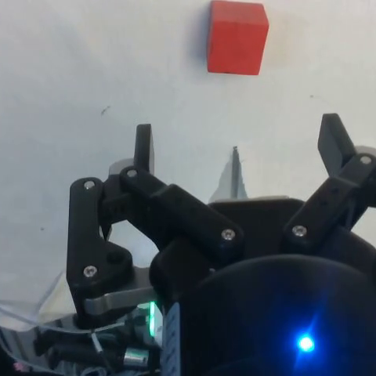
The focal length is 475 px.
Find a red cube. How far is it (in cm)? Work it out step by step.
Location: (237, 36)
Endpoints: (208, 35), (265, 41)
Size in the image = √((265 - 208)² + (41 - 35)²) = 57 px
Physical size ≈ 5.1 cm
Distance = focal length × physical size / size in the image = 475 × 5.1 / 57 = 42.5 cm
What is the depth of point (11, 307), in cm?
77.3
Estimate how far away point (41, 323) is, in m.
0.795
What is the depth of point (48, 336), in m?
0.825
